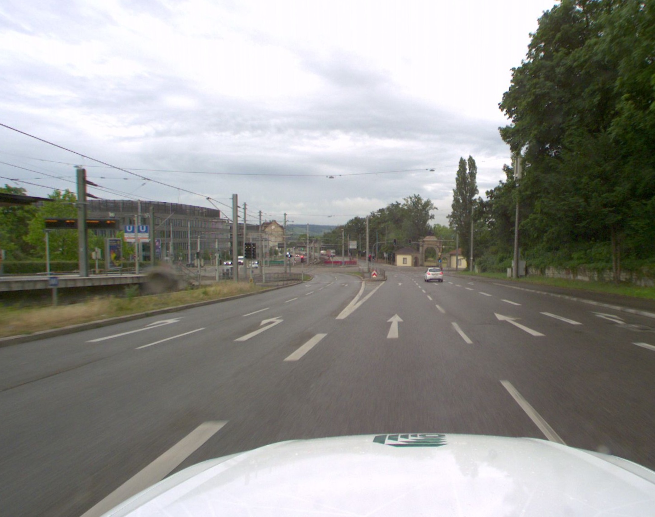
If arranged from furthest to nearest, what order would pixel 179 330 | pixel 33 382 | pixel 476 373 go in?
pixel 179 330 > pixel 33 382 > pixel 476 373

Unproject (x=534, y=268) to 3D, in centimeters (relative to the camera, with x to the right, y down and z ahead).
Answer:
(1946, 97, 3858)

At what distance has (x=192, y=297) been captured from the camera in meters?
21.3

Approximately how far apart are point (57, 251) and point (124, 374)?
192 feet

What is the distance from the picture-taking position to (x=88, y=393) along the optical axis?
19.9ft

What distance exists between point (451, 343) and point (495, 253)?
55233 millimetres

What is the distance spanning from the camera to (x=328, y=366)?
6.70 meters

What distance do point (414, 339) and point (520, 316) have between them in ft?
15.4

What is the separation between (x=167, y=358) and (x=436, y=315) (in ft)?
25.1

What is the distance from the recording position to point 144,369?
735 cm

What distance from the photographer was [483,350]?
24.1 ft

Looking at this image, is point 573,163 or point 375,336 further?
point 573,163

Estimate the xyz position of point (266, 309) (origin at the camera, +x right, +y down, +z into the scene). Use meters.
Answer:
(-2.03, 1.85, 16.54)

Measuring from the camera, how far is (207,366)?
23.8 feet

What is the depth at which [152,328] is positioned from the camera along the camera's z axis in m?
12.5

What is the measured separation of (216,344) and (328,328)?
110 inches

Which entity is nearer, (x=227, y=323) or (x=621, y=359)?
(x=621, y=359)

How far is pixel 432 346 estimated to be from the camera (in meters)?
7.96

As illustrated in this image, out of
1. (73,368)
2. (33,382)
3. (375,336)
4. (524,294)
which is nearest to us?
(33,382)

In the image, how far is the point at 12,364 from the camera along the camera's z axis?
26.9 feet

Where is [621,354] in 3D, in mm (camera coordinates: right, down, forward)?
(4786, 1543, 6439)

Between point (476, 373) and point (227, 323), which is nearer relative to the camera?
point (476, 373)

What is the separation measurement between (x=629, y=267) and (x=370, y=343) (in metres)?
19.8
